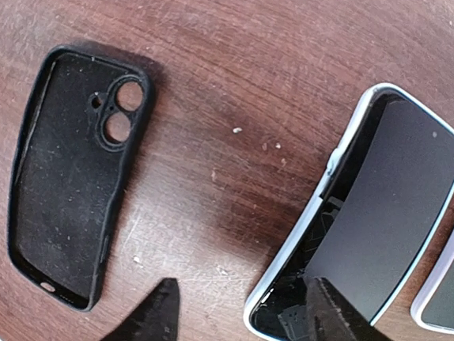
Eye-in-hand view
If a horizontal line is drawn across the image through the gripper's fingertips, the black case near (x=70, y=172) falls above it.
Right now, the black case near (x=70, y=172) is 11 cm from the gripper tips.
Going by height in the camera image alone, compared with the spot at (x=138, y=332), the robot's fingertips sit higher.
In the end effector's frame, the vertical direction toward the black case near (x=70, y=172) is up.
